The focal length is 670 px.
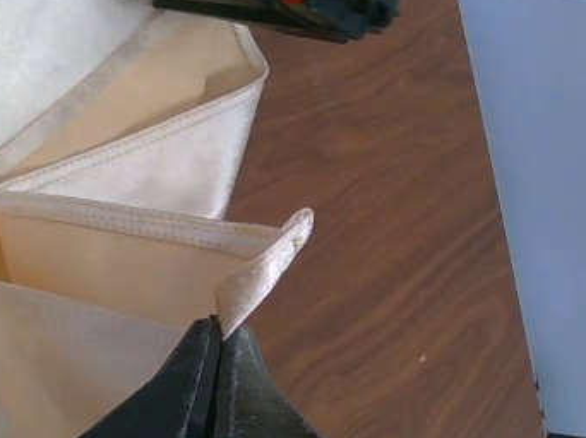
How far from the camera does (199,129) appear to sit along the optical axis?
12.12 inches

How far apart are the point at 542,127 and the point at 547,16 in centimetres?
8.8

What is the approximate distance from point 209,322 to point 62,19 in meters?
0.180

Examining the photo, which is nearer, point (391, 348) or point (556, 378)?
point (391, 348)

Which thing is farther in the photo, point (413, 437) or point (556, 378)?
point (556, 378)

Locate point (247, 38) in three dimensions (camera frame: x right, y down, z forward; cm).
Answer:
(-2.4, -9.3, 34.4)

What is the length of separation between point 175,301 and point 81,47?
0.147m

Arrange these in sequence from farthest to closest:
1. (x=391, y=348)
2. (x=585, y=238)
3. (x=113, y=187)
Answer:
1. (x=585, y=238)
2. (x=391, y=348)
3. (x=113, y=187)

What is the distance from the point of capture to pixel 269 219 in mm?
351

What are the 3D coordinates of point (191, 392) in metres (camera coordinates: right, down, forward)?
(-0.015, 0.026, 0.099)

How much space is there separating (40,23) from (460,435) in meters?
0.395

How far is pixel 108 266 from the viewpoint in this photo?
182 millimetres

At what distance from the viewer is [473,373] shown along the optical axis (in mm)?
506

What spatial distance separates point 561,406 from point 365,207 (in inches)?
14.13

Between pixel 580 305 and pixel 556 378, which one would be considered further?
pixel 556 378

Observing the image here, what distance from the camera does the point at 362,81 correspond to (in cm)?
41.5

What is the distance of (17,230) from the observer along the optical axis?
8.12 inches

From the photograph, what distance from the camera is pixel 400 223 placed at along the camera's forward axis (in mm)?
440

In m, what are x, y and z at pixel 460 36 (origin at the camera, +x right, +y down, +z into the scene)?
(0.125, -0.137, 0.509)

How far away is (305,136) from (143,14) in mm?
117

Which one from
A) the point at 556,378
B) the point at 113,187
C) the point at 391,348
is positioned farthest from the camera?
the point at 556,378

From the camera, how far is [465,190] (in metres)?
0.505

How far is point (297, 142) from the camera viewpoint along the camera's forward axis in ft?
1.211
